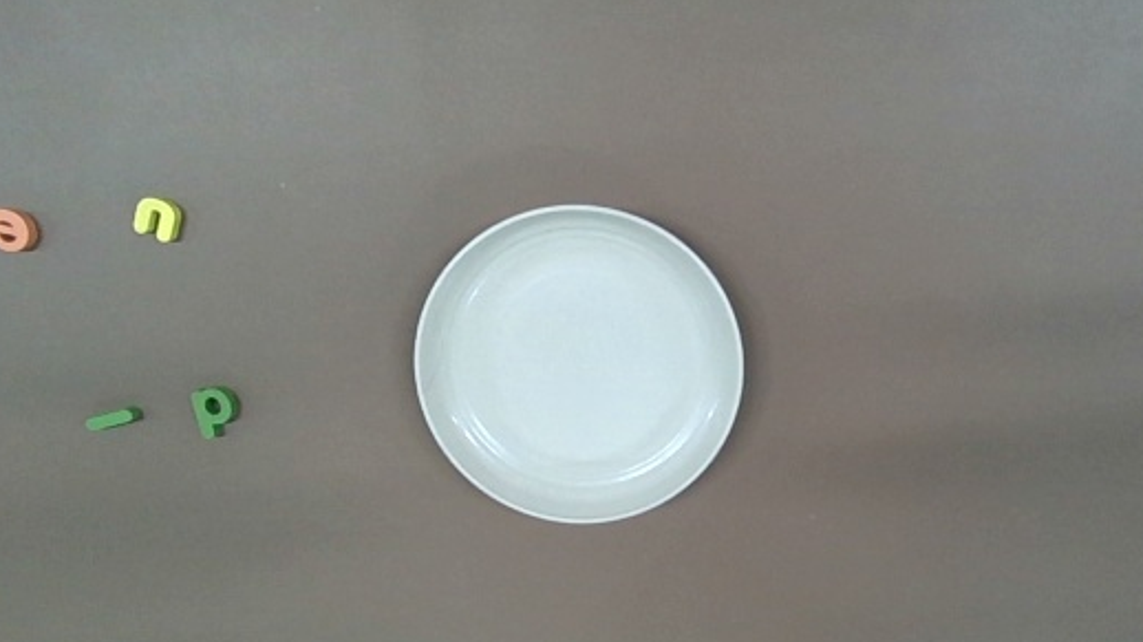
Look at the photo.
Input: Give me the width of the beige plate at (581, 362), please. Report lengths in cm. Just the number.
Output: 20.0
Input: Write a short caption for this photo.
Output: An empty pale plate sits on a plain brownish-grey surface with a few colourful letters to its left.
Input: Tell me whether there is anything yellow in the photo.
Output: Yes, there is a yellow letter-shaped piece on the left.
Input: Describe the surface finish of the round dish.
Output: Smooth and glossy
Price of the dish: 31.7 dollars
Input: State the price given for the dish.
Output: The dish is priced at 31.7 dollars.
